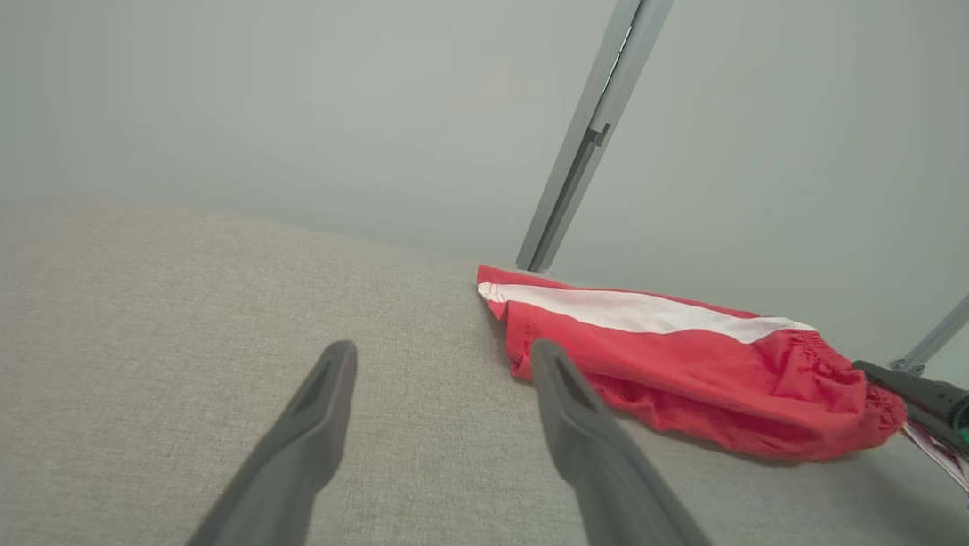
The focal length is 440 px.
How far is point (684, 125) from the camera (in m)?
0.659
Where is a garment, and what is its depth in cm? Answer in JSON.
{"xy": [730, 358], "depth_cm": 35.9}
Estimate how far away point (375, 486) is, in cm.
20.5
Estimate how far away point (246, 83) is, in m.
0.564
